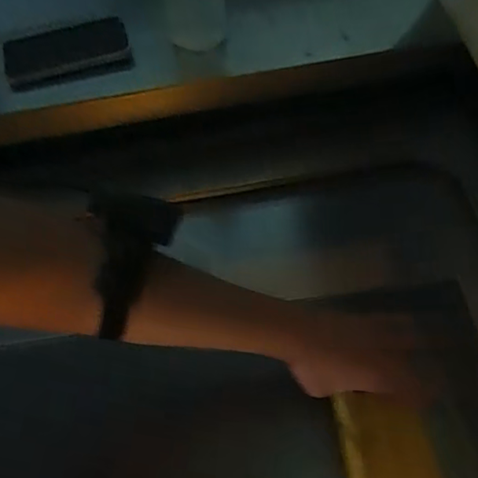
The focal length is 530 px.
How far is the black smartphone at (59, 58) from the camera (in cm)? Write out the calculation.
Opposite edges: (4, 68), (128, 38)
Physical size across the view ~ 15.3 cm
Size in pixels = sqrt((128 - 4)**2 + (68 - 38)**2) = 128 px
Depth = focal length * physical size / size in pixels = 530 * 15.3 / 128 = 63.4 cm
